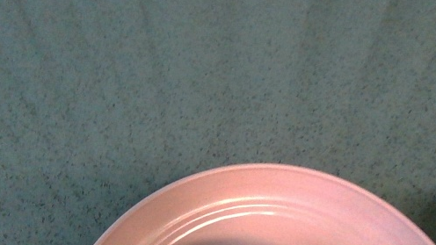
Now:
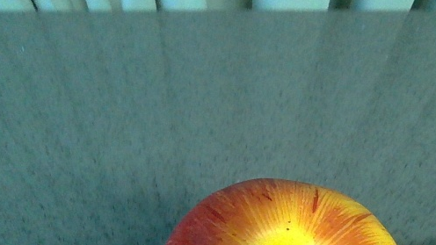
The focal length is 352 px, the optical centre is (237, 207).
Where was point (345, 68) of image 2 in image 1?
[340, 15]
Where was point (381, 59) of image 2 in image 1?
[378, 4]
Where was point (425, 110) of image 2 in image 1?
[428, 54]
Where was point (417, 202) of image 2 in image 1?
[424, 148]
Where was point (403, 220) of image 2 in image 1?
[409, 168]
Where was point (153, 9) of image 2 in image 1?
out of view
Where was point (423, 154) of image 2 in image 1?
[428, 98]
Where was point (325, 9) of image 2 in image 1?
out of view
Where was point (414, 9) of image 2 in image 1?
out of view
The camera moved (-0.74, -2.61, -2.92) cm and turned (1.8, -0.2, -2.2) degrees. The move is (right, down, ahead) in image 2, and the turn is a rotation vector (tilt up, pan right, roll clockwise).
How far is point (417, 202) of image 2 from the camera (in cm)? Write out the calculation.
Same point in image 1: (424, 148)
Lens distortion: small
With the camera's turn undone = (424, 148) rotated by (-1.8, 0.2, 2.2) degrees = (427, 166)
Shift in y = 166 - 202 = -36 px
Pixels from centre = 166 - 207 = -41 px
Depth = (focal length · move down - pixels from centre · move ahead) / shift = (352 · (-2.61) - (-41) · (-2.92)) / (-36) = (-918.72 - 119.72) / (-36) = -1038.44 / (-36) = 28.8 cm
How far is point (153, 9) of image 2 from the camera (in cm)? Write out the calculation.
Same point in image 1: out of view, so can't triangulate
Depth ≈ 43.2 cm
